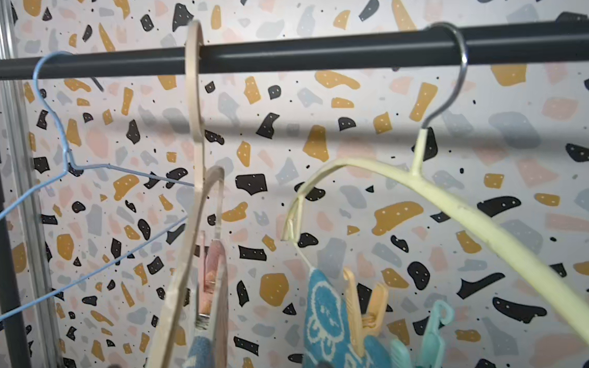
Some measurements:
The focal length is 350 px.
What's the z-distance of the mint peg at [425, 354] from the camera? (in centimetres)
Along the camera's viewing axis, the mint peg at [425, 354] is 24.7 centimetres out.
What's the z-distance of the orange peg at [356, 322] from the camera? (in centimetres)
Along the camera's viewing axis, the orange peg at [356, 322] is 28.4 centimetres out.
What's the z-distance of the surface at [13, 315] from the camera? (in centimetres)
Along the camera's viewing axis, the surface at [13, 315] is 35.5 centimetres out.
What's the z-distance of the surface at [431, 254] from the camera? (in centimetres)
Along the camera's viewing axis, the surface at [431, 254] is 58.2 centimetres out.
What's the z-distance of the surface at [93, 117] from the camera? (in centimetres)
Along the camera's viewing axis, the surface at [93, 117] is 63.9 centimetres out.
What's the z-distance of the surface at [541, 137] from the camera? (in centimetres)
Along the camera's viewing axis, the surface at [541, 137] is 52.3 centimetres out.
